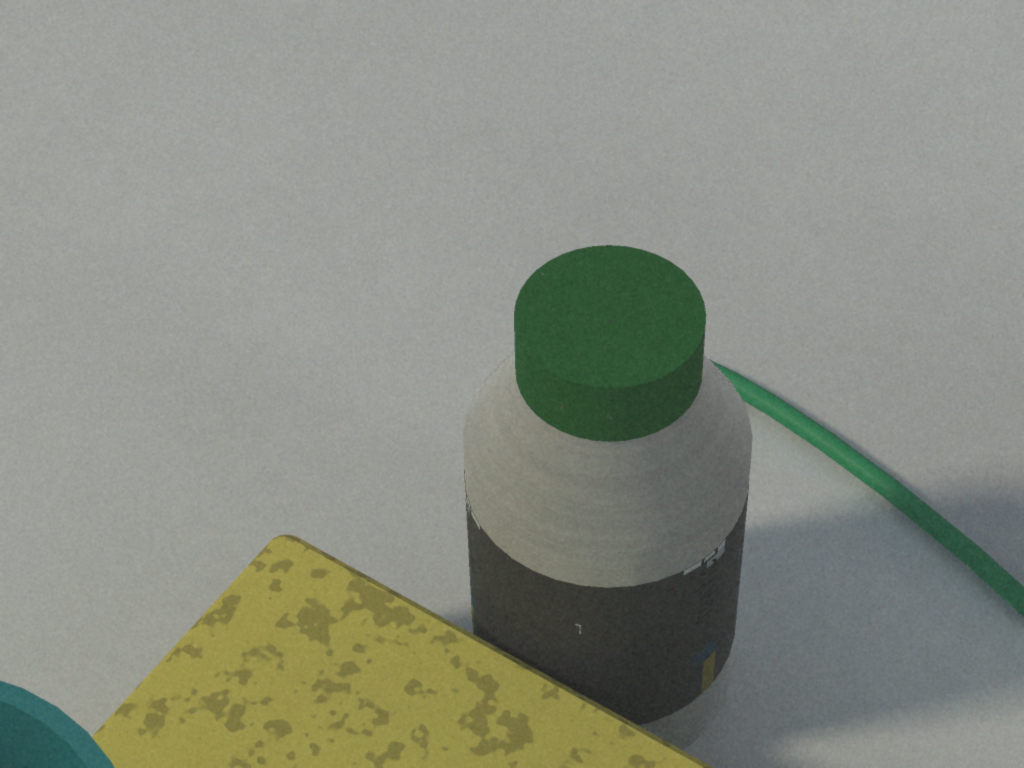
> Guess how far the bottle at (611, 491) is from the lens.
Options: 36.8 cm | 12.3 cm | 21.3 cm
36.8 cm
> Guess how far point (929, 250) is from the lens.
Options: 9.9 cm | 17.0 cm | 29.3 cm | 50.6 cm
50.6 cm
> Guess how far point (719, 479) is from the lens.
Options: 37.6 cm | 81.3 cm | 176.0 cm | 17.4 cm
37.6 cm
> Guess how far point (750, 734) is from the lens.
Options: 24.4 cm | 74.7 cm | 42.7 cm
42.7 cm
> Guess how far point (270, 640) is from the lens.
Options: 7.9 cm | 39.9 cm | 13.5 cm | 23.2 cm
39.9 cm
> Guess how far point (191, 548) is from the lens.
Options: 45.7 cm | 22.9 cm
45.7 cm
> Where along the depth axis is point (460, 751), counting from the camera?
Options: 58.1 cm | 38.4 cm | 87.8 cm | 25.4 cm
38.4 cm
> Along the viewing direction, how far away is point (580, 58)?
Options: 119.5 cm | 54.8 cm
54.8 cm
